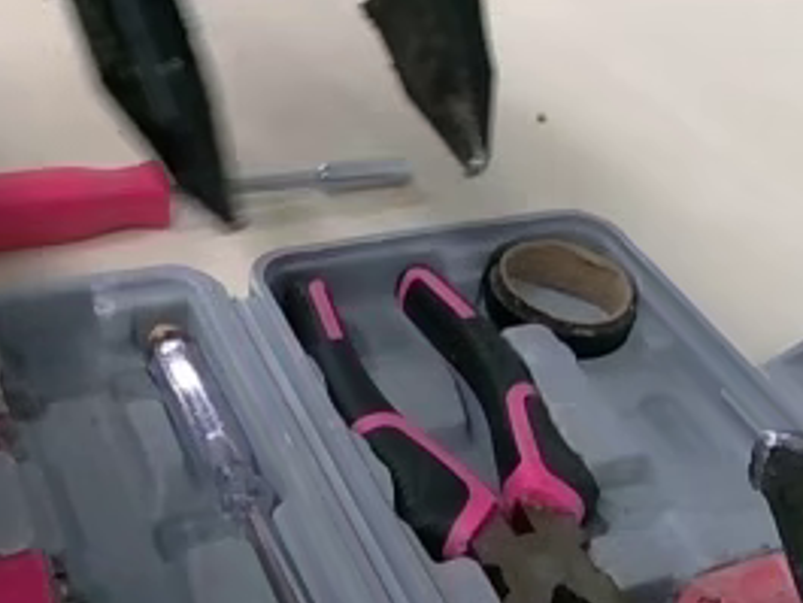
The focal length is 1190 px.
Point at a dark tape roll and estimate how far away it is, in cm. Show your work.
Location: (543, 265)
Edge pixels: (490, 264), (633, 322)
Span in the image = sqrt((633 - 490)^2 + (322 - 264)^2) = 154 px
True span: about 4.2 cm
Depth = focal length * true span / span in the image = 1190 * 4.2 / 154 = 32.5 cm
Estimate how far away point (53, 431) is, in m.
0.298
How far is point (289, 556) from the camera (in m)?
0.259
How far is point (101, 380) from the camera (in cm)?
30.9
